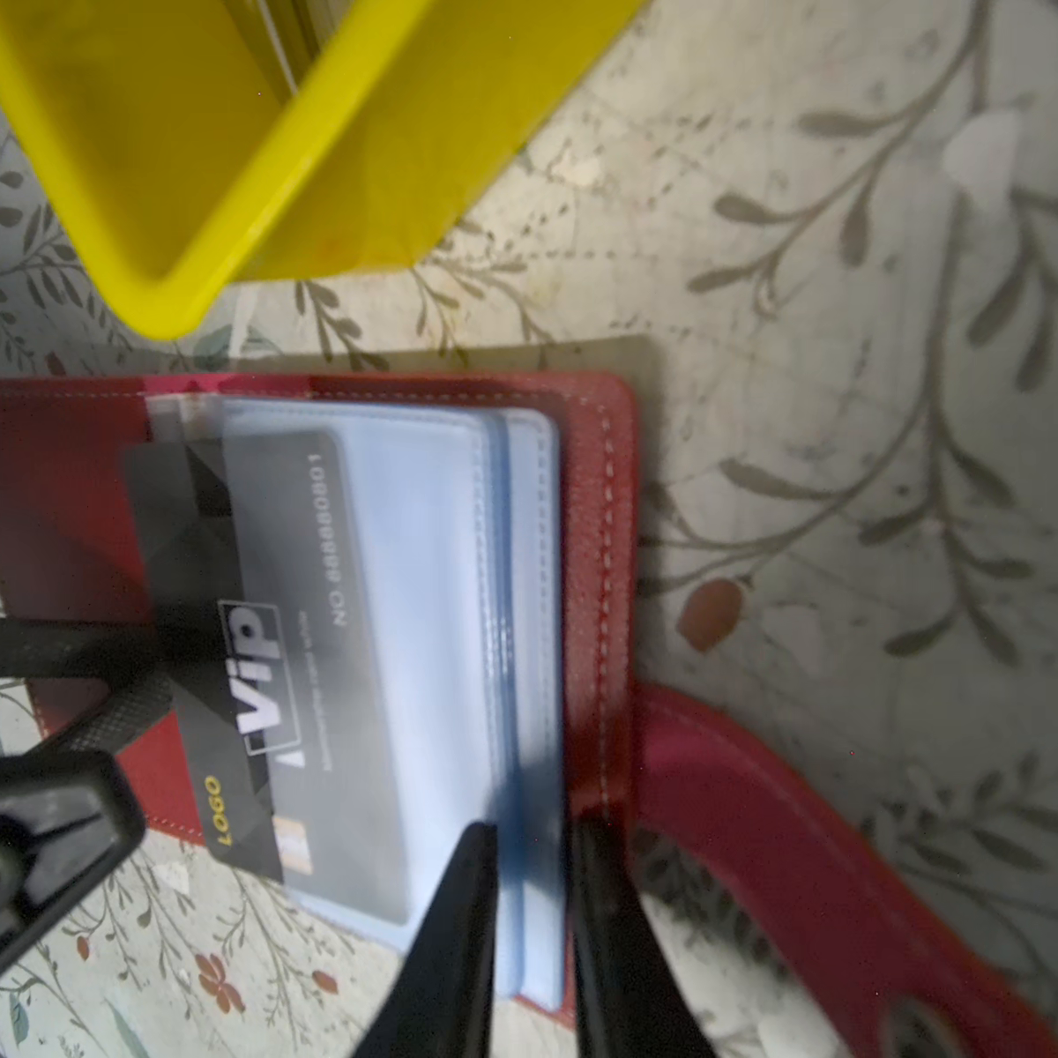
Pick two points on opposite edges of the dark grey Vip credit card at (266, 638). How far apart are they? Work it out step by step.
Real span ≈ 7.9 cm
Endpoints: (227, 438), (317, 895)
Span in the image = √((317 - 227)² + (895 - 438)²) = 466 px
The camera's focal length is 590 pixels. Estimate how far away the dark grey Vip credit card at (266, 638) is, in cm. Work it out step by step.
Depth = focal length × real span / span in the image = 590 × 7.9 / 466 = 10.0 cm
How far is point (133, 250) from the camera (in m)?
0.062
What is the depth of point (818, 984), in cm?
8.2
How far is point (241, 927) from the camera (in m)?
0.152
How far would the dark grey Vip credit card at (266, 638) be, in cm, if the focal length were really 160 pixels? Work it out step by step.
Depth = focal length × real span / span in the image = 160 × 7.9 / 466 = 2.7 cm
